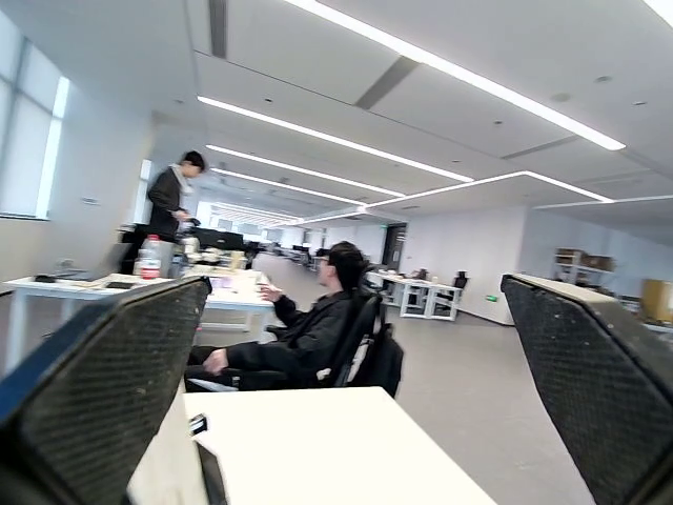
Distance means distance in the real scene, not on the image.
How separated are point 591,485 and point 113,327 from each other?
0.318 ft

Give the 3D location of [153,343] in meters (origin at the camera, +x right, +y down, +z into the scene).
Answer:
(-0.044, 0.017, 0.071)

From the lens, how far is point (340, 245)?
4.544ft

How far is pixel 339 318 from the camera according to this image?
119.2cm

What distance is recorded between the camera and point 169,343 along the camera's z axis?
78 millimetres

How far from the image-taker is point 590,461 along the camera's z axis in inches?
2.47

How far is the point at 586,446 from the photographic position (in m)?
0.064

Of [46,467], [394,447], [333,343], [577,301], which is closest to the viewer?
[46,467]

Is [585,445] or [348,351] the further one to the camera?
[348,351]

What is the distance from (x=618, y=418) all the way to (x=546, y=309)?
0.027 m

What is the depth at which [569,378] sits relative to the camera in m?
0.069

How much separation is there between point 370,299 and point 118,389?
117.6cm

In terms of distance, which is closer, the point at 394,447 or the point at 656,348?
the point at 656,348

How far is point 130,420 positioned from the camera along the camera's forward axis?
0.209 feet

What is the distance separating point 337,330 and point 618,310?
1128mm

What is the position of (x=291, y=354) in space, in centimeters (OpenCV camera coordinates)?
(-20.5, 30.4, 111.2)

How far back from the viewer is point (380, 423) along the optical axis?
2.429ft

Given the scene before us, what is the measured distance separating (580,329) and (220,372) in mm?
1165

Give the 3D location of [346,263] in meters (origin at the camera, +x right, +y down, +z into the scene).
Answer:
(-0.017, -0.015, 1.348)

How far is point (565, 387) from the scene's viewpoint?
70mm

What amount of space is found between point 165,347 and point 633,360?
9.4cm

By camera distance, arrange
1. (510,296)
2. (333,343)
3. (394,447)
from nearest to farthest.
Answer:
1. (510,296)
2. (394,447)
3. (333,343)

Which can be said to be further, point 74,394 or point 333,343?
point 333,343
